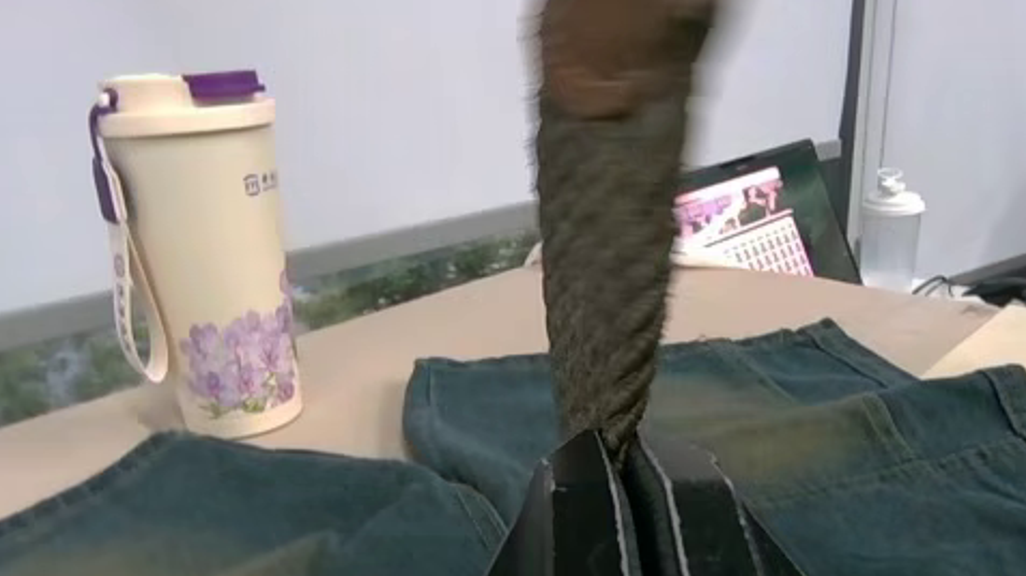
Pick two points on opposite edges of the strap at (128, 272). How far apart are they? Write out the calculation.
Physical span: about 13.6 cm
Edges: (92, 105), (152, 381)
Span in pixels = sqrt((152 - 92)^2 + (381 - 105)^2) = 282 px
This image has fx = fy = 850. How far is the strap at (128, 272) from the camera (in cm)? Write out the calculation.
Depth = focal length * physical span / span in pixels = 850 * 13.6 / 282 = 41.0 cm
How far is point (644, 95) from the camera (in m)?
0.078
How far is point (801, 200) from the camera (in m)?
1.055
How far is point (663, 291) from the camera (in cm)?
8.4
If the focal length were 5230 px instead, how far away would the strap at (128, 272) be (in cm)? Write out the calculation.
Depth = focal length * physical span / span in pixels = 5230 * 13.6 / 282 = 252.2 cm
